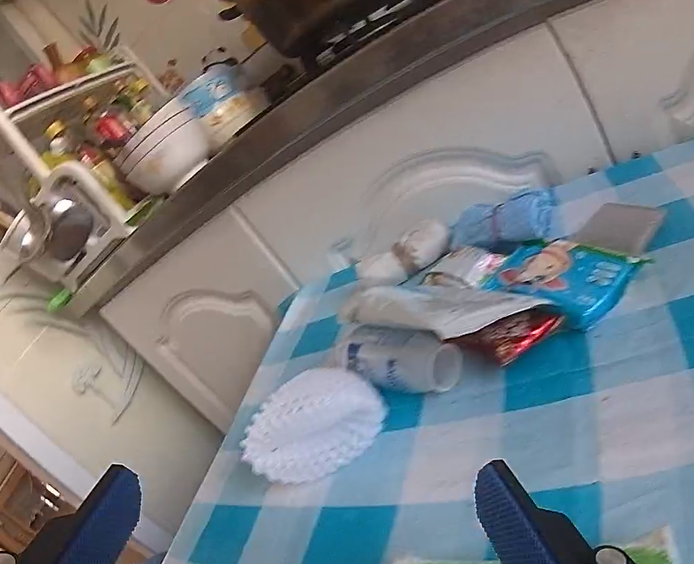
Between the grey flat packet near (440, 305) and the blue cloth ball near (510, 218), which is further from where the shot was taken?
The blue cloth ball

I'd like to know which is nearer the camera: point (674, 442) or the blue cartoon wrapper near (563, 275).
Point (674, 442)

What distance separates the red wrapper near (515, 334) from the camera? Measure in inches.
10.4in

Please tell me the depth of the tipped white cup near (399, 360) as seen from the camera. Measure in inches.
11.0in

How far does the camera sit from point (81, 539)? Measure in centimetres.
6.8cm

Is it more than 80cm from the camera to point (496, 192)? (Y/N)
N

